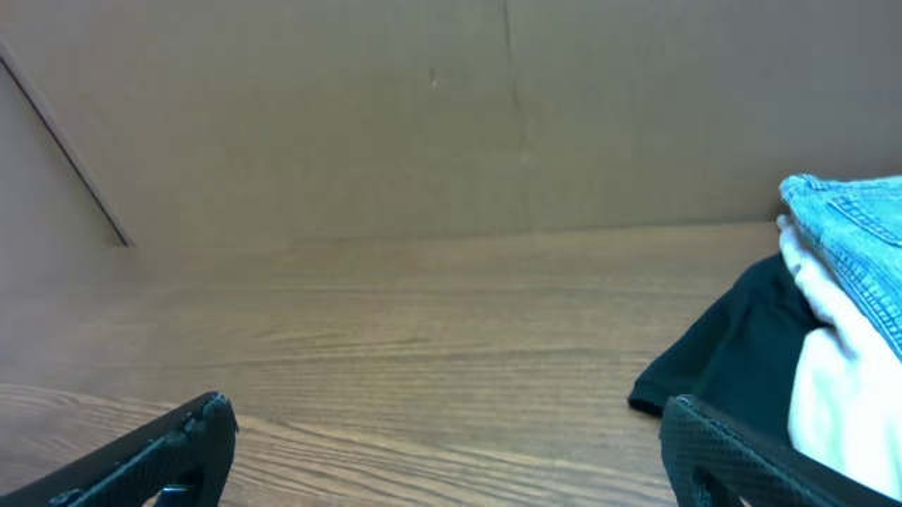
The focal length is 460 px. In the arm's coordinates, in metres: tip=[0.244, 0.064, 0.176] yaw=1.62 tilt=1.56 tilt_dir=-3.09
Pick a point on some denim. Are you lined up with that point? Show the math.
Denim: pixel (853, 233)
Spot straight below the gripper: below the image
Error right in the image ~ 0.297 m
Error up in the image ~ 0.253 m
Image right, in the arm's axes = (cos(yaw), sin(yaw)) = (cos(1.62), sin(1.62)) = (-0.049, 0.999)
Image up, in the arm's axes = (-sin(yaw), cos(yaw)) = (-0.999, -0.049)
Move = error right * image right + error up * image up = 0.297 * (-0.049, 0.999) + 0.253 * (-0.999, -0.049) = (-0.267, 0.284) m
Goal = tip + move = (0.244, 0.064) + (-0.267, 0.284) = (-0.023, 0.348) m
Distance to move = sqrt((-0.267)**2 + 0.284**2) = 0.390 m
Lined up (within 0.02 m)? 0.390 >= 0.02, so no
